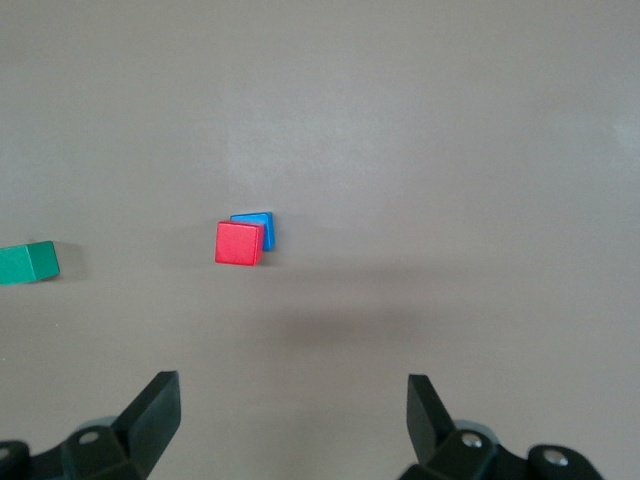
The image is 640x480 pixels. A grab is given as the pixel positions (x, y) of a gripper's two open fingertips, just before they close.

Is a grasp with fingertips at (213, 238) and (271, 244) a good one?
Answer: Yes

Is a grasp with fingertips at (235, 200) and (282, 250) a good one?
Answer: No

